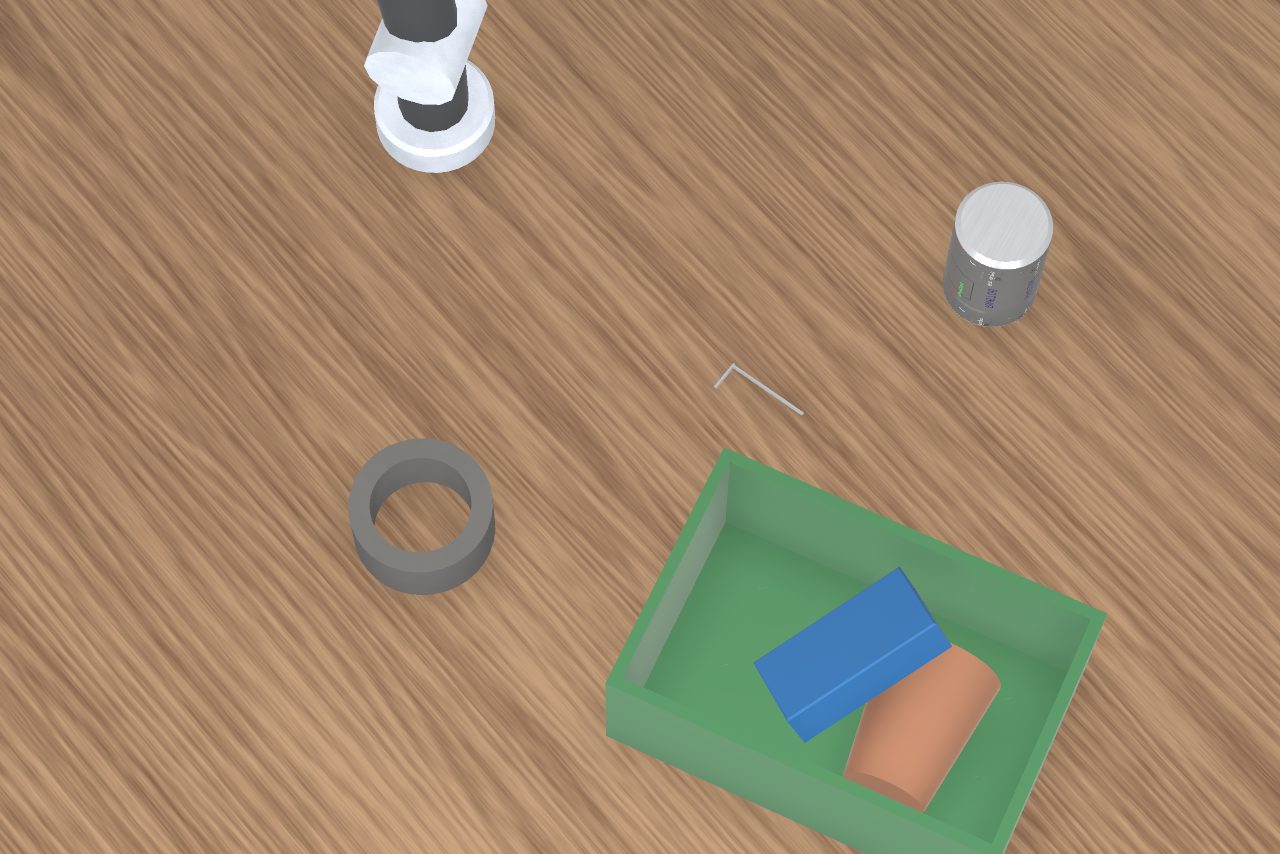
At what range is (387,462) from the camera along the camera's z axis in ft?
7.772

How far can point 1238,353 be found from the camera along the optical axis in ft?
8.072

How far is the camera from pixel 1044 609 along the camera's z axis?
7.440 feet

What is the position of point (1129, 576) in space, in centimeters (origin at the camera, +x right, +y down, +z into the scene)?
(36.9, 11.3, 238.6)

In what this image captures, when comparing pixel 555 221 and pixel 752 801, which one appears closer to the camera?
pixel 752 801

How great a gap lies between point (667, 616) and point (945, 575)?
0.205m

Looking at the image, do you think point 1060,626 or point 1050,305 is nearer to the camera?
point 1060,626

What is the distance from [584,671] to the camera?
235.5 cm

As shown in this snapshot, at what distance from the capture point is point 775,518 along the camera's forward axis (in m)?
2.347

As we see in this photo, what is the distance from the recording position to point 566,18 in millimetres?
2577

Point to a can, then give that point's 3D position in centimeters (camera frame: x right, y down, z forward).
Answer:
(997, 253), at (26.8, -13.0, 237.1)

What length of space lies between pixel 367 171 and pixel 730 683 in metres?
0.516

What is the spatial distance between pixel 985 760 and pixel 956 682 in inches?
3.71

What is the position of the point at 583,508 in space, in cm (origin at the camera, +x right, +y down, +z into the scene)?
(-4.3, 6.2, 240.7)

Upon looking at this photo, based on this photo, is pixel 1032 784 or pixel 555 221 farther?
pixel 555 221

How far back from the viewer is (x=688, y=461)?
242.2 cm

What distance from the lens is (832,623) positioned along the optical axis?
2.265 metres

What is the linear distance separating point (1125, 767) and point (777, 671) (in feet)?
0.909
